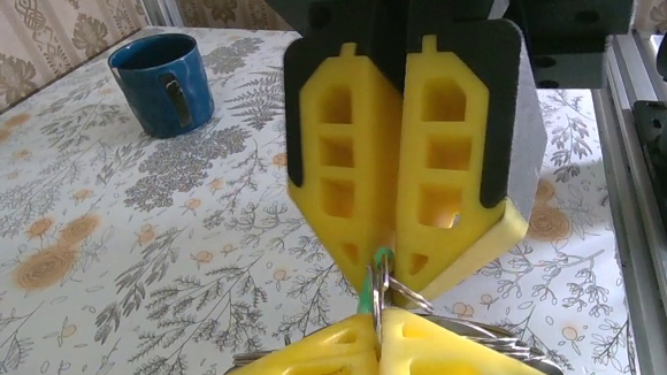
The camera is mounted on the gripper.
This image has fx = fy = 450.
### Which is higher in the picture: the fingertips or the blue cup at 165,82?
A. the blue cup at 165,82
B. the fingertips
A.

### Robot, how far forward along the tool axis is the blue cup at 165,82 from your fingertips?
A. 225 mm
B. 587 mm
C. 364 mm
C.

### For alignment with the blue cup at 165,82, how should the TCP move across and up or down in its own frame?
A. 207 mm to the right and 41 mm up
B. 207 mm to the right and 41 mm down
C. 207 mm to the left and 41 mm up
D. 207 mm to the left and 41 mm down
D.

